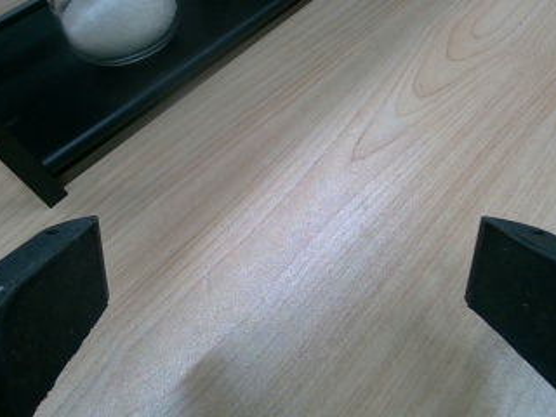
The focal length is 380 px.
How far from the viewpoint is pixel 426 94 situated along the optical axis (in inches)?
6.64

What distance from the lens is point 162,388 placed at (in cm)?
10.9

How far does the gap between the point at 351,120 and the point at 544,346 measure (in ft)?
0.375

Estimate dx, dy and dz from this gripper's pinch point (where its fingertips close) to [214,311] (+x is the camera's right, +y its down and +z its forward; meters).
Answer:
(-0.021, 0.026, 0.008)

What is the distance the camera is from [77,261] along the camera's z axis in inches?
3.07

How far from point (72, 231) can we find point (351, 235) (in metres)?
0.087

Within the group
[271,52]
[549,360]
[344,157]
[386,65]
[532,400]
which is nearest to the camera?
[549,360]

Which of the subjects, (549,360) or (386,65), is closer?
(549,360)

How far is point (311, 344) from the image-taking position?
0.111 metres

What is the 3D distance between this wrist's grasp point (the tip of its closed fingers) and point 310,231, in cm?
2.4

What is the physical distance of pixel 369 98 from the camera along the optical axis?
17.4 centimetres

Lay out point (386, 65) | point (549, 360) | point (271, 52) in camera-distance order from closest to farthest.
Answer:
point (549, 360) → point (386, 65) → point (271, 52)

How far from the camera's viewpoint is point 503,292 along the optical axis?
80mm

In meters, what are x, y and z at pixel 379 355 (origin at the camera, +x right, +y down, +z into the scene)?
(0.028, 0.041, 0.107)

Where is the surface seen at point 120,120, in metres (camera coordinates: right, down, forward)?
(-0.075, -0.042, 0.174)

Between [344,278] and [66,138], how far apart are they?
0.140 metres

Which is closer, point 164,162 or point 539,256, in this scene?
point 539,256

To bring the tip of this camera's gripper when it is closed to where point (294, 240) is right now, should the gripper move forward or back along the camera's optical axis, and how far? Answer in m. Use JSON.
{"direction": "forward", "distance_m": 0.020}

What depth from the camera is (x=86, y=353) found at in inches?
4.66

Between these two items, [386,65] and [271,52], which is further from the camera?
[271,52]

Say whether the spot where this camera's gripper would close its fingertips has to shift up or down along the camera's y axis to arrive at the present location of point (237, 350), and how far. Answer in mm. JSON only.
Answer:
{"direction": "down", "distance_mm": 35}

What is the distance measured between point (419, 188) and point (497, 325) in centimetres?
6.6

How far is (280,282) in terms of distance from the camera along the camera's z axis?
0.125 metres

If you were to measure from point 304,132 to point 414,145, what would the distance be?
45mm

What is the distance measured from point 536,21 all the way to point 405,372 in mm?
179

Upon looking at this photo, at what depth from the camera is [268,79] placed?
19.5 centimetres

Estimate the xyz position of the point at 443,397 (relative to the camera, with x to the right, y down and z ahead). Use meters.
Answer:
(0.042, 0.048, 0.099)
